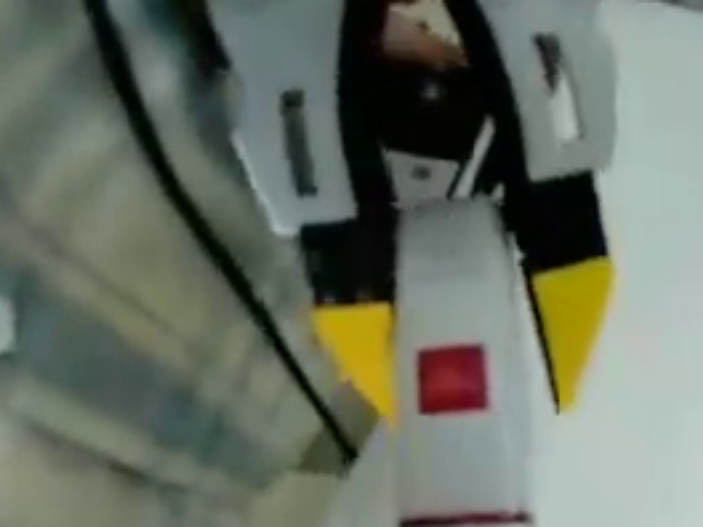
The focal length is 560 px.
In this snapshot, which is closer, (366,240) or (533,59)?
(533,59)

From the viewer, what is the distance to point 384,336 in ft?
0.460

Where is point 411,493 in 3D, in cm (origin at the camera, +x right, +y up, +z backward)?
(1.1, -4.6, -10.5)

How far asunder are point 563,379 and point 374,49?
100mm

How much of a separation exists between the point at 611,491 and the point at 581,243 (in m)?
0.118

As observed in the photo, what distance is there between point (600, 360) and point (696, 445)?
0.055 m

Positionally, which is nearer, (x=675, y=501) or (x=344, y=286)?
(x=344, y=286)

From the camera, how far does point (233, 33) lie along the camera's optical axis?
0.121m

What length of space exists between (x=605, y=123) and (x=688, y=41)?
28.3 cm

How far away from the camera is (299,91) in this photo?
12.6 centimetres

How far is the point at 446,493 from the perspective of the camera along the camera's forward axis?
0.103 meters

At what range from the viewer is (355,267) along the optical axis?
136mm

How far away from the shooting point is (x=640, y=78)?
0.975ft

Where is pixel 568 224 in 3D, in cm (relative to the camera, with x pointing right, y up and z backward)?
(5.0, 1.0, -12.3)

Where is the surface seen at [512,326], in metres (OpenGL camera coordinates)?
(0.036, -0.014, -0.120)

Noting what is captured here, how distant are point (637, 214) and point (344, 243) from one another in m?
0.180

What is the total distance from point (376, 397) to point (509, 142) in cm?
7.6

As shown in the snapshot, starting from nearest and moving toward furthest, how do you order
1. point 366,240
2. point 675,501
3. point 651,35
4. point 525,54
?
point 525,54 < point 366,240 < point 675,501 < point 651,35

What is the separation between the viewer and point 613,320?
221 millimetres

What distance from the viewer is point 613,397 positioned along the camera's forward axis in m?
0.203

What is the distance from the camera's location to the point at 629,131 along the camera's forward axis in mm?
276

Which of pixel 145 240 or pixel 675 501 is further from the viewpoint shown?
pixel 675 501

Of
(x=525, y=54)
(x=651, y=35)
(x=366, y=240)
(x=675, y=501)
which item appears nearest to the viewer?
(x=525, y=54)
